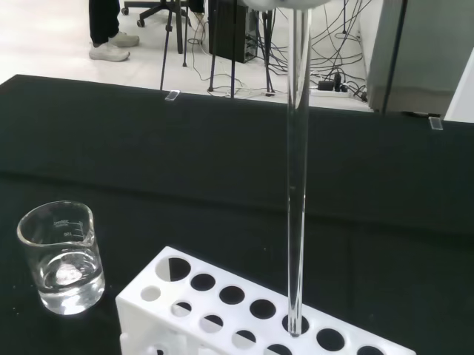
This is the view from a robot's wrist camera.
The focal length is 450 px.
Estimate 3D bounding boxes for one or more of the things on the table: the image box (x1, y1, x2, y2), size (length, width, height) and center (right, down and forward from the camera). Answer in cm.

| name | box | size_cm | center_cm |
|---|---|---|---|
| clear glass beaker | [17, 201, 105, 314] | [6.8, 6.6, 9.6] | [-17.4, 8.3, 46.3] |

